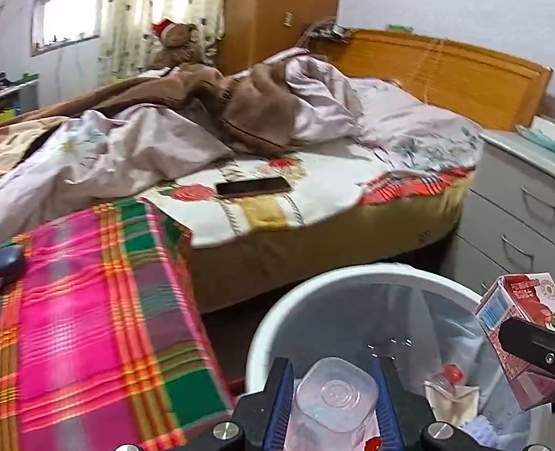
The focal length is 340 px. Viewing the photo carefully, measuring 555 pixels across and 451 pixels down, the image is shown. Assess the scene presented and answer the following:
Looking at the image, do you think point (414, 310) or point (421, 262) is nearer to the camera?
point (414, 310)

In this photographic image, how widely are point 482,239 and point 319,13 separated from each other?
174.4cm

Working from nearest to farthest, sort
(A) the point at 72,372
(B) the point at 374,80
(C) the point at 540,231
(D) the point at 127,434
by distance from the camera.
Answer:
(D) the point at 127,434 → (A) the point at 72,372 → (C) the point at 540,231 → (B) the point at 374,80

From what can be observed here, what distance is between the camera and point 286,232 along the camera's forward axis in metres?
0.63

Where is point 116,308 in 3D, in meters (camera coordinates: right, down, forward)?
(-0.144, 0.066, 0.265)

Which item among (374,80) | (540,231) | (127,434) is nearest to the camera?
(127,434)

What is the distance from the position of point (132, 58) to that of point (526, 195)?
2.53 m

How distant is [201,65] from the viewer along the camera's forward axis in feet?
7.39

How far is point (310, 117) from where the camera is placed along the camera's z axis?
3.014ft

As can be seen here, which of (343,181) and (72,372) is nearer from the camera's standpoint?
(72,372)

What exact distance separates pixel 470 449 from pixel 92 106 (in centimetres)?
156.0

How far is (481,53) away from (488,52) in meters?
0.03

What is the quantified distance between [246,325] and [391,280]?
1.436 ft

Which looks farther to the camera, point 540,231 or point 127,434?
point 540,231

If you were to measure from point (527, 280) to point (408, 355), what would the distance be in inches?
6.97

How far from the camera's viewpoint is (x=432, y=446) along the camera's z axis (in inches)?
2.32

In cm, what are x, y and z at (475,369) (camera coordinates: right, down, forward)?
(19.4, 13.8, 26.7)

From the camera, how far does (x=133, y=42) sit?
6.691 feet

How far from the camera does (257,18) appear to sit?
1.68 m

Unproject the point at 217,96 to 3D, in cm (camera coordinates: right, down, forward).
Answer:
(-16.0, -33.3, 81.2)

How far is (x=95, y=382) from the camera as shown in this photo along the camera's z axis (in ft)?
0.66

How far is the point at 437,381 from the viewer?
0.27 m

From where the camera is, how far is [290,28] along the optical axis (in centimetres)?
177.8
